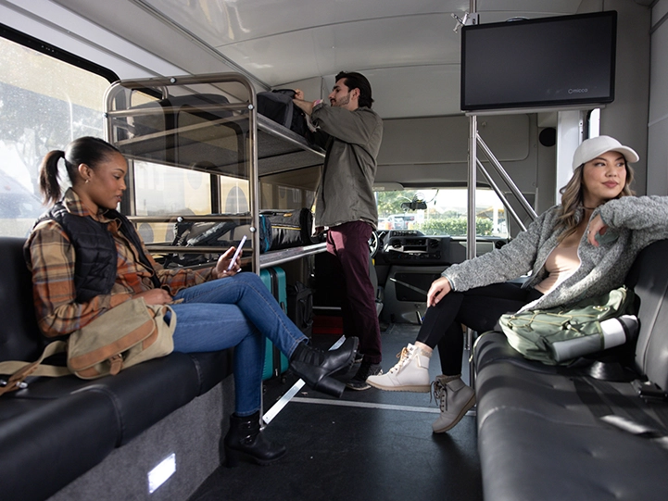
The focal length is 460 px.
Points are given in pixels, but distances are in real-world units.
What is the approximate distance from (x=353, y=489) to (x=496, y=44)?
2691mm

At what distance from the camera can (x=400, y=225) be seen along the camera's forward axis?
21.2ft

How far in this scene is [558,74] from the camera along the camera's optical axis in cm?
286

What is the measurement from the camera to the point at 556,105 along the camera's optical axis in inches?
114

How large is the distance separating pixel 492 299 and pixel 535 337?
584 mm

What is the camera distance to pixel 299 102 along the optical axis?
325 cm

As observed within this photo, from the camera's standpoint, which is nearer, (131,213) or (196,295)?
(196,295)

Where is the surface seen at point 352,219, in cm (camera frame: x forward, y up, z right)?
(328, 22, 13)

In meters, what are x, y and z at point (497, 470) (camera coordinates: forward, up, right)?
(1.10, -0.53, 0.39)

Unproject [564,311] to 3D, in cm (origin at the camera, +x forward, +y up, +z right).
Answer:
(211, -28, 106)

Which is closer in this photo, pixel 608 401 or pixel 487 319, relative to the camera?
pixel 608 401

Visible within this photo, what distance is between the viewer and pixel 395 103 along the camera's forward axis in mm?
5968

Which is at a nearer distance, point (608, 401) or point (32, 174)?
point (608, 401)

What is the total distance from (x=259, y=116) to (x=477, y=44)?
4.88ft

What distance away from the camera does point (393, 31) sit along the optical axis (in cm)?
398

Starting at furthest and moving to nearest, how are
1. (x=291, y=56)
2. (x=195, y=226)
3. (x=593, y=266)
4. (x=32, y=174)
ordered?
(x=291, y=56)
(x=195, y=226)
(x=32, y=174)
(x=593, y=266)

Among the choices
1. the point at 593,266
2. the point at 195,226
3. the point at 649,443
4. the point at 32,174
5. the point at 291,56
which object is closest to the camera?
the point at 649,443

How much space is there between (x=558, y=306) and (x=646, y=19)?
2.08 metres

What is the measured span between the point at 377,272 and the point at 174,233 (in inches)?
116

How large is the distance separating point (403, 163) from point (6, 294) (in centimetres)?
541

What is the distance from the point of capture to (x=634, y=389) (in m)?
1.63

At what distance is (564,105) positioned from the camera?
2.88 metres

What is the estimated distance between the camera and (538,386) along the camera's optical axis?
163cm
